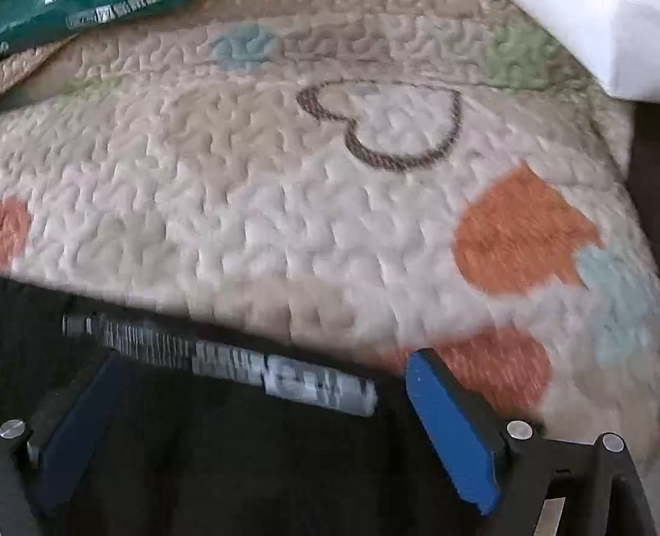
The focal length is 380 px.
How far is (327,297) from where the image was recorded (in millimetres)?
178

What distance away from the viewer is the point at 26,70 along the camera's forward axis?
252mm

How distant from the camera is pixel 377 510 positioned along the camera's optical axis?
0.399 feet

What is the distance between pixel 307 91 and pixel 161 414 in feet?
0.748

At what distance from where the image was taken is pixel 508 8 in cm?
25.4

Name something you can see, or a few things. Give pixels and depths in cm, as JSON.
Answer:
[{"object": "pants", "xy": [211, 465], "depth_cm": 13.2}]

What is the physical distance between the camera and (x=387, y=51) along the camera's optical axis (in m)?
0.279

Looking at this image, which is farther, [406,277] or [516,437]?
[406,277]

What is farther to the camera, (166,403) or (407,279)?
(407,279)

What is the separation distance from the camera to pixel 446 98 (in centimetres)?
25.1

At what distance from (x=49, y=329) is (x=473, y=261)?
0.222 metres

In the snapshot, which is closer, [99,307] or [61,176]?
[99,307]

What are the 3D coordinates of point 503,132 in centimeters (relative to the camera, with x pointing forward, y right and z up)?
(23.6, 12.7, 9.2)

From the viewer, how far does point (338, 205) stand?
20.4 cm

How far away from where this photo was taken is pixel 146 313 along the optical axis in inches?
6.18

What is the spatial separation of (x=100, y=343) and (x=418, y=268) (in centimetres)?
15.9

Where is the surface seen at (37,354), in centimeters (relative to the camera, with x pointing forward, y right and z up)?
(14.5, -14.5, -4.8)

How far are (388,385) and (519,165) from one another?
17.0cm
